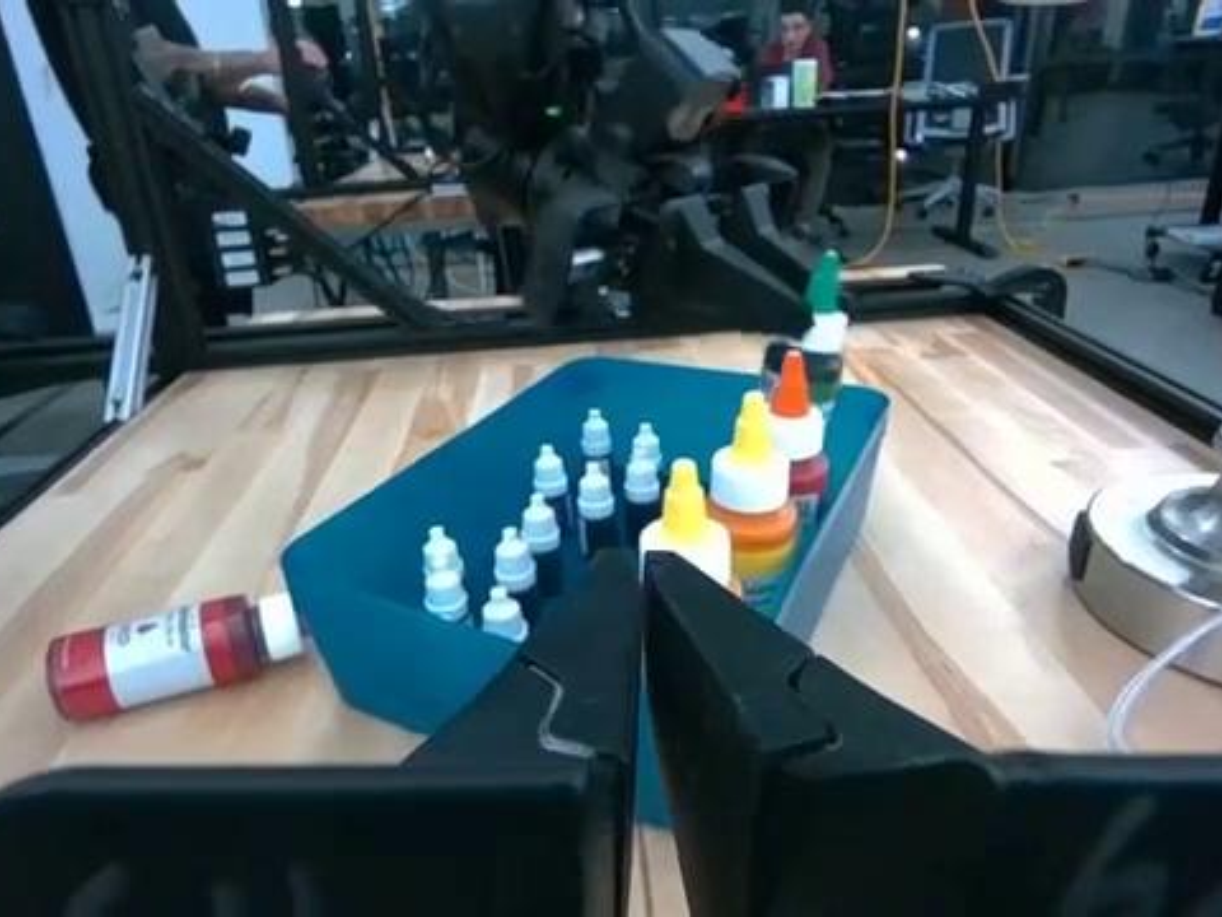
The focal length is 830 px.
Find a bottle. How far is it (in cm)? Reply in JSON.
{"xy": [207, 645], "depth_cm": 32.8}
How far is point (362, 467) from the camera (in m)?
0.532
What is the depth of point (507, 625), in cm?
31.7
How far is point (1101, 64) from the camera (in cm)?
372.5
